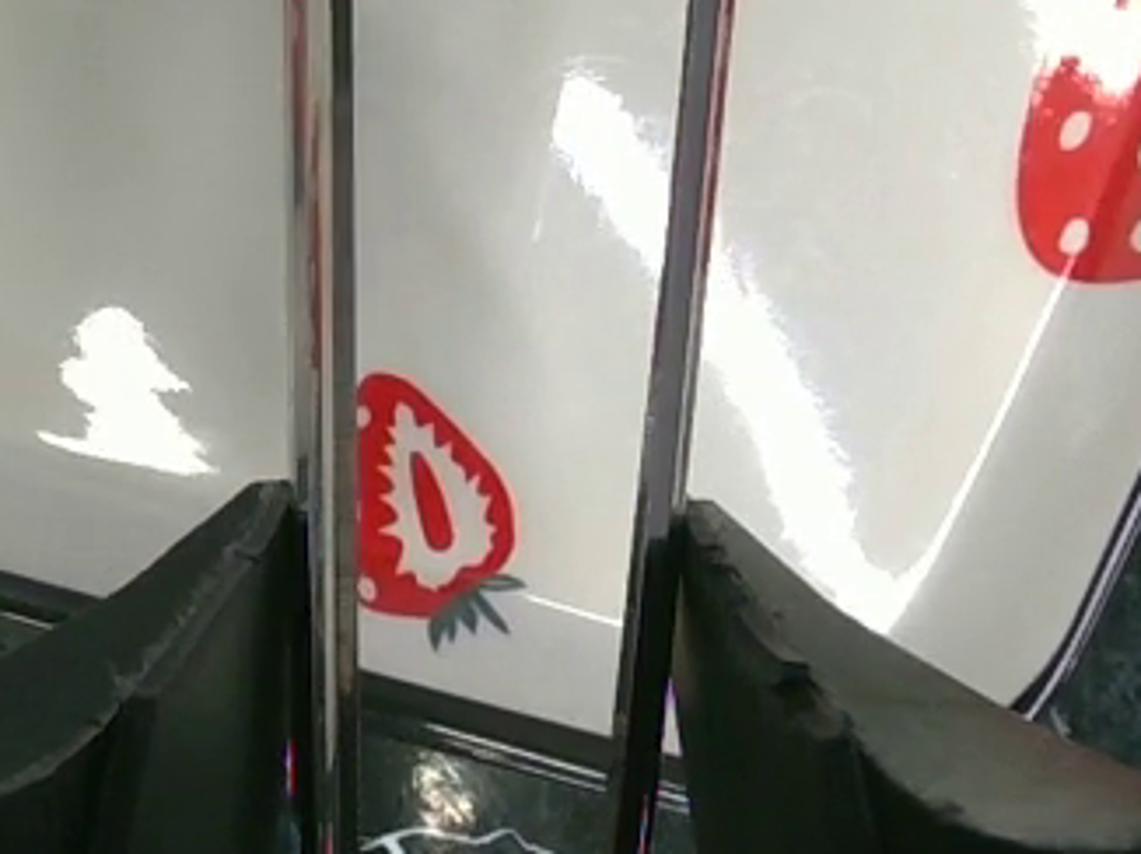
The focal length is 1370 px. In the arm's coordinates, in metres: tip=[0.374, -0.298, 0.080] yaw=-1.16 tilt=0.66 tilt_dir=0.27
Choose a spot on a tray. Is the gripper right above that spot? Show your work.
Tray: at (82, 173)
Spot straight below the gripper: (448, 399)
Offset right in the image: about -0.053 m
Offset up in the image: about 0.034 m
Image right, in the arm's axes = (cos(yaw), sin(yaw)) = (cos(-1.16), sin(-1.16)) = (0.399, -0.917)
Image up, in the arm's axes = (-sin(yaw), cos(yaw)) = (0.917, 0.399)
Move = offset right * image right + offset up * image up = -0.053 * (0.399, -0.917) + 0.034 * (0.917, 0.399) = (0.010, 0.062) m
Goal = tip + move = (0.374, -0.298) + (0.010, 0.062) = (0.384, -0.236) m
Distance to move = sqrt(0.010^2 + 0.062^2) = 0.063 m
Lined up (within 0.02 m)? 0.063 >= 0.02, so no
